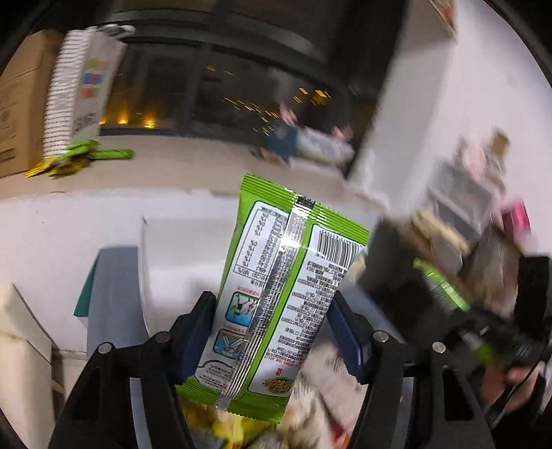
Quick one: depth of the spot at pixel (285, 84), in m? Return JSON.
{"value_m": 0.782}
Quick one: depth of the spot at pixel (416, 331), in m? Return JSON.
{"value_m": 1.041}
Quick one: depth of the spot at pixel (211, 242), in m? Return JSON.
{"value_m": 0.380}
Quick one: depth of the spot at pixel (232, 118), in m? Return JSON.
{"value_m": 0.800}
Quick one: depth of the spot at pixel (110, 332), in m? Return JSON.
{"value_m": 0.221}
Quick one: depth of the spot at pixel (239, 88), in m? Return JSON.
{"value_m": 0.727}
